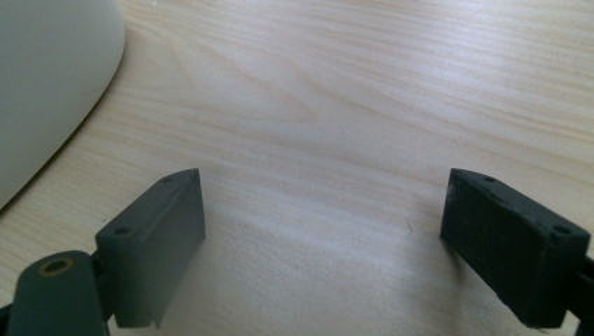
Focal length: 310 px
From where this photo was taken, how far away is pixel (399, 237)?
4.6 in
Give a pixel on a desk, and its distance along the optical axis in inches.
(336, 91), 5.9 in
